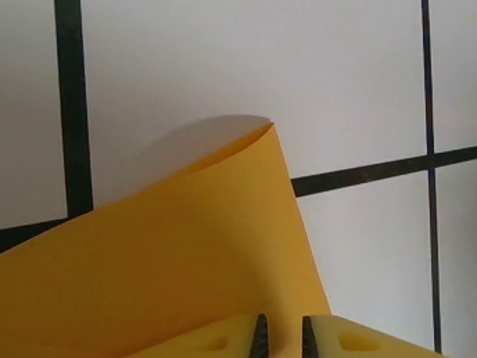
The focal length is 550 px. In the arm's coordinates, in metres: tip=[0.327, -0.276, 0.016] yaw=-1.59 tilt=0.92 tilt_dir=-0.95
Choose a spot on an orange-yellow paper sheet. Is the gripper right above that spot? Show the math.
Orange-yellow paper sheet: pixel (210, 246)
Where the gripper would land: (243, 326)
Error right in the image ≈ -0.010 m
Error up in the image ≈ 0.016 m
Image right, in the arm's axes = (cos(yaw), sin(yaw)) = (cos(-1.59), sin(-1.59)) = (-0.019, -1.000)
Image up, in the arm's axes = (-sin(yaw), cos(yaw)) = (1.000, -0.019)
Move = error right * image right + error up * image up = -0.010 * (-0.019, -1.000) + 0.016 * (1.000, -0.019) = (0.016, 0.010) m
Target = tip + move = (0.327, -0.276) + (0.016, 0.010) = (0.343, -0.266) m
Length of the move = sqrt(0.016^2 + 0.010^2) = 0.019 m
Lined up (within 0.02 m)? 0.019 < 0.02, so yes
